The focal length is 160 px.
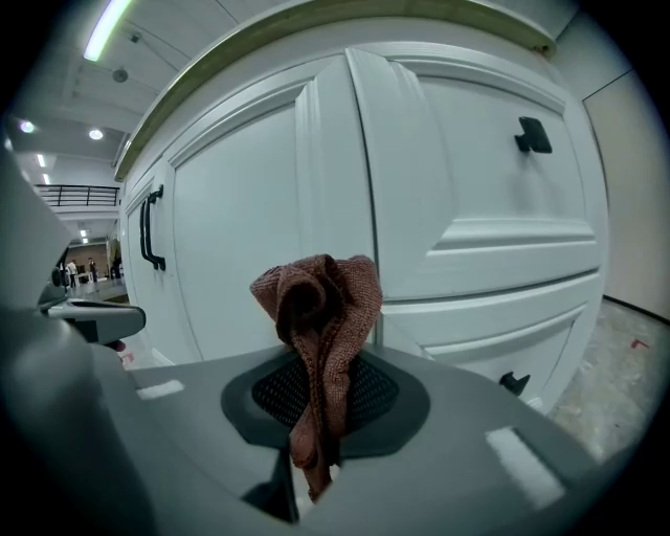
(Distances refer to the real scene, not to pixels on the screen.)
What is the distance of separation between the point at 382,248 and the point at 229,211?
132 millimetres

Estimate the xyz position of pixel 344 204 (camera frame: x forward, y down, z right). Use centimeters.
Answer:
(9.9, -3.8, 0.7)

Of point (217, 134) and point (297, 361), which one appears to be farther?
point (217, 134)

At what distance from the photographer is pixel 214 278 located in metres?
0.139

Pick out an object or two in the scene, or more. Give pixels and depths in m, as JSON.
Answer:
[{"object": "cloth", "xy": [320, 305], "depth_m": 0.077}]

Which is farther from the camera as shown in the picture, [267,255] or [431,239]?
[267,255]

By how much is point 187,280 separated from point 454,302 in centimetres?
26.4

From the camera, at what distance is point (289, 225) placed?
0.366ft

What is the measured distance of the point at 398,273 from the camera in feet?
0.313

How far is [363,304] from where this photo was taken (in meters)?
0.079

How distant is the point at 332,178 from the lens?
98mm

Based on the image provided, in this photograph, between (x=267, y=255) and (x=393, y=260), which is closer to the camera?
(x=393, y=260)

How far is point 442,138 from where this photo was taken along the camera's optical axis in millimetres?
76

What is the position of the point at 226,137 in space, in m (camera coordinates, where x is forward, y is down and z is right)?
(0.116, -0.127, -0.109)

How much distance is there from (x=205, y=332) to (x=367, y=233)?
0.219m

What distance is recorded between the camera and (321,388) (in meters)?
0.074

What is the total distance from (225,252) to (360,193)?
5.02 inches

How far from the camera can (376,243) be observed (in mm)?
97
